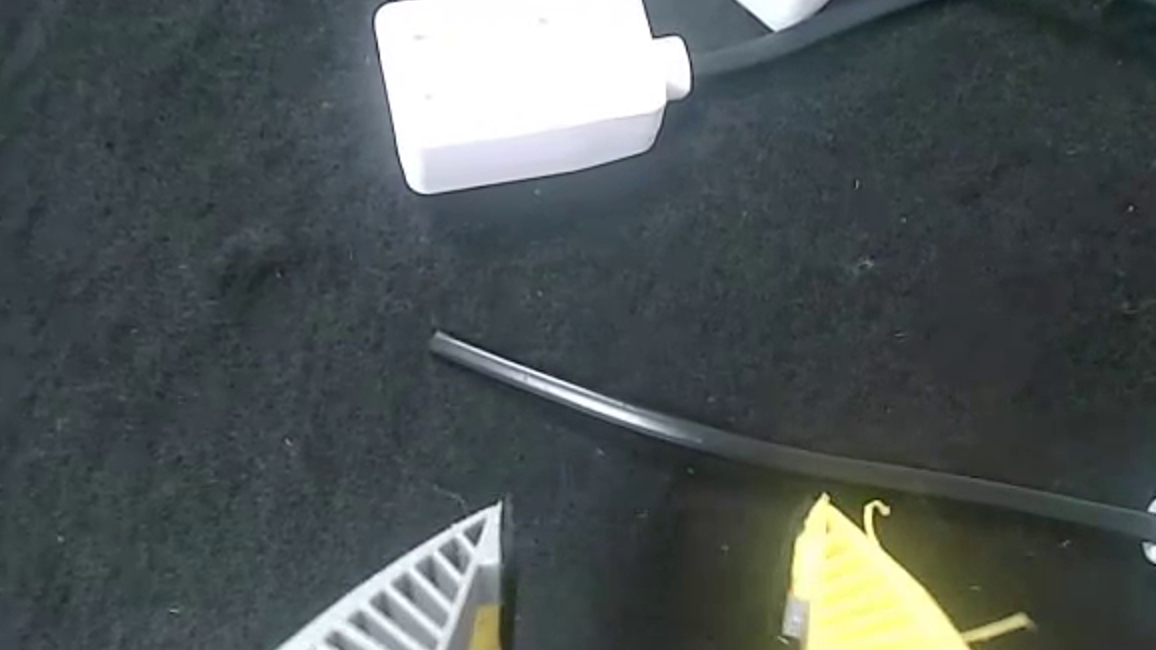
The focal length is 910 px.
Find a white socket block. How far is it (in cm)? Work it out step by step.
Position in the image: (549, 77)
Edge pixels: (388, 101), (686, 54)
Size in the image = √((686 − 388)² + (101 − 54)²) = 302 px
Actual size ≈ 5.5 cm
Depth = focal length × actual size ÷ size in the image = 910 × 5.5 ÷ 302 = 16.6 cm
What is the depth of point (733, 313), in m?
0.17
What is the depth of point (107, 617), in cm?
15.7
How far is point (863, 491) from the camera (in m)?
0.16
